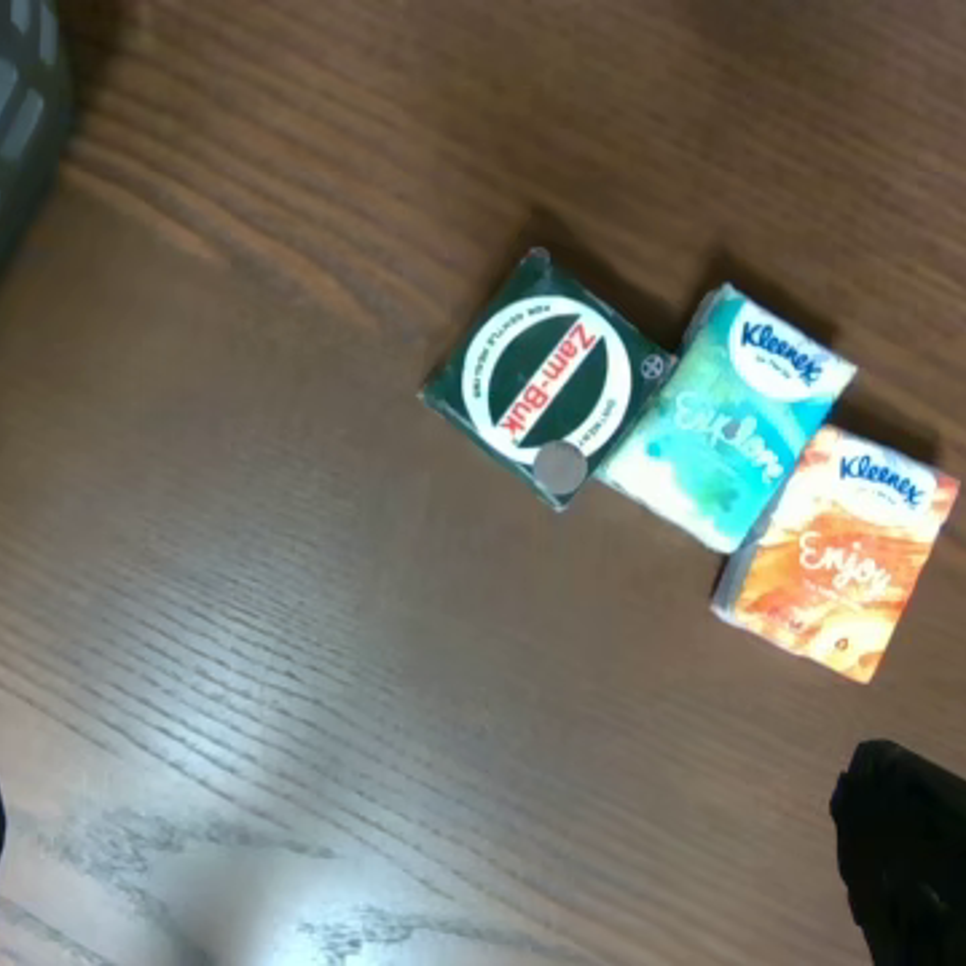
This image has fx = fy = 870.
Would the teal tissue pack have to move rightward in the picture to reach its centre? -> No
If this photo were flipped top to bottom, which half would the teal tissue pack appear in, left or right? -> Right
